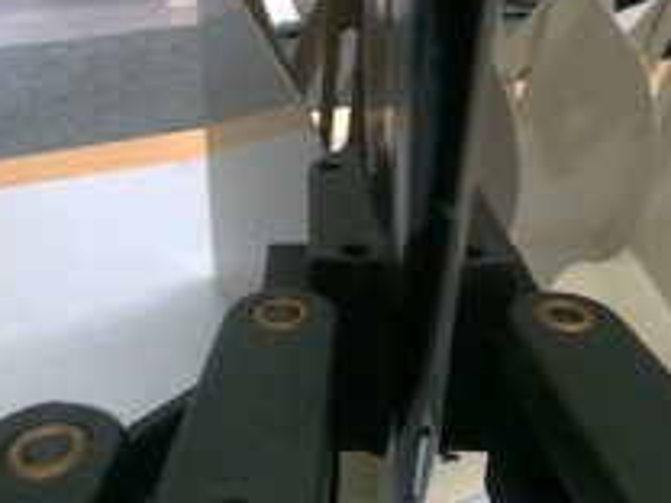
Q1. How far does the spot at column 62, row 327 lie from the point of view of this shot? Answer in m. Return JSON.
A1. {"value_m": 0.316}

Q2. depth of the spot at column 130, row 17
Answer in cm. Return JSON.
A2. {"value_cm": 162.6}

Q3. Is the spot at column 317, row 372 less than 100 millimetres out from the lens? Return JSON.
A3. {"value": true}

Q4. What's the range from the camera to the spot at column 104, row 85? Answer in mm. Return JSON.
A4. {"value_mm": 1464}

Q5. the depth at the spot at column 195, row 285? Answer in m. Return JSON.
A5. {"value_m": 0.335}

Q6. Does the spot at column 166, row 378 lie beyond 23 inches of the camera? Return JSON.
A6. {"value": false}

